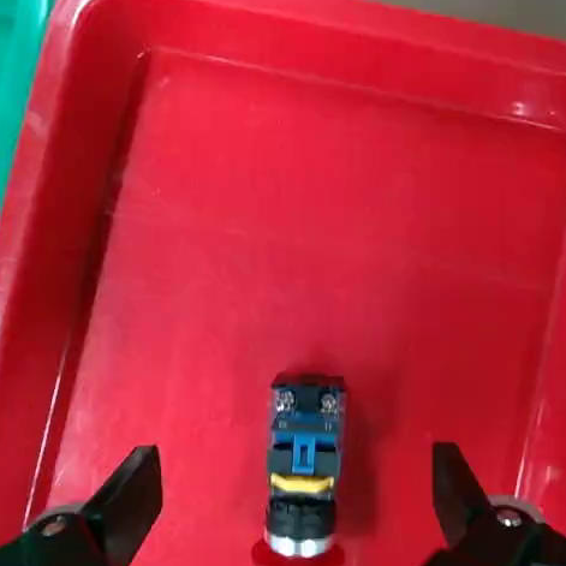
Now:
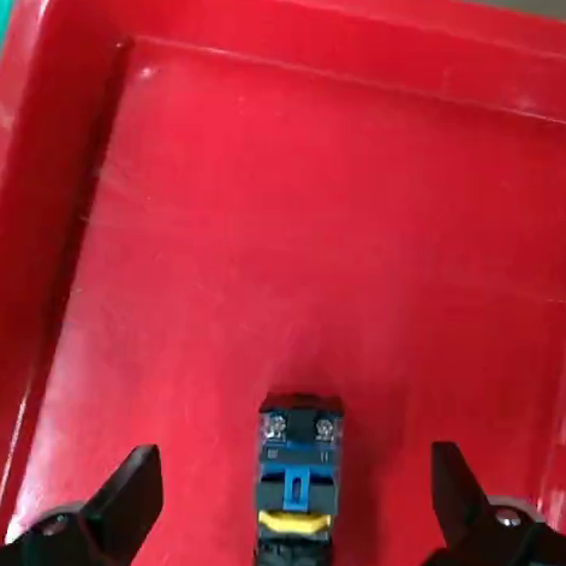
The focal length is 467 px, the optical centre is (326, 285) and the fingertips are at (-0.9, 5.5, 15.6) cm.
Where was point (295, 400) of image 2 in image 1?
[301, 379]
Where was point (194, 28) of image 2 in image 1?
[209, 41]
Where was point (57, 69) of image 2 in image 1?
[85, 80]
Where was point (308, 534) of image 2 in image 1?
[314, 493]
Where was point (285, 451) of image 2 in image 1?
[293, 421]
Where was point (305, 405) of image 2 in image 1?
[311, 382]
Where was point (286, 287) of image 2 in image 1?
[291, 277]
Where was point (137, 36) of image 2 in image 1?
[156, 48]
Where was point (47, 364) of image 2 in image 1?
[78, 347]
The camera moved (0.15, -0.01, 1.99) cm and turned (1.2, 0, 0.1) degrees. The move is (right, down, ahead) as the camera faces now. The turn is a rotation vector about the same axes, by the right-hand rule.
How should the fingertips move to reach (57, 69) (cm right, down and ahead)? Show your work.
In image 1: (85, 80)
Lens distortion: small
Corrected for the turn = (85, 80) rotated by (-1.2, 0, -0.1) degrees = (87, 92)
Disparity in x = 87 - 57 = 30 px
Pixels from centre = 87 - 326 = -239 px
Depth = (focal length * move right - pixels from centre * move ahead) / disparity = (467 * 0.15 - (-239) * 1.99) / 30 = (70.05 - (-475.61)) / 30 = 545.66 / 30 = 18.2 cm
Right of the camera: about -10.6 cm
Down from the camera: about -8.6 cm
Offset = (right, down, depth) - fingertips = (-10.6, -8.6, 18.2) - (-0.9, 5.5, 15.6) = (-9.7, -14.1, 2.6) cm
If I closed now, would that point be between the fingertips? no
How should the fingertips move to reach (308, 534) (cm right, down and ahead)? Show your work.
In image 1: (314, 493)
Lens distortion: small
Corrected for the turn = (314, 493) rotated by (-1.2, 0, -0.1) degrees = (314, 505)
Disparity in y = 505 - 534 = -29 px
Pixels from centre = 505 - 285 = 220 px
Depth = (focal length * move down - pixels from centre * move ahead) / disparity = (467 * (-0.01) - 220 * 1.99) / (-29) = (-4.67 - 437.8) / (-29) = -442.47 / (-29) = 15.3 cm
Right of the camera = (x - centre x) * depth / focal length = (308 - 326) * 15.3 / 467 = -0.6 cm
Down from the camera = (y - centre y) * depth / focal length = (534 - 285) * 15.3 / 467 = 8.2 cm
Offset = (right, down, depth) - fingertips = (-0.6, 8.2, 15.3) - (-0.9, 5.5, 15.6) = (0.3, 2.7, -0.3) cm
If I closed now, would that point be between the fingertips? no
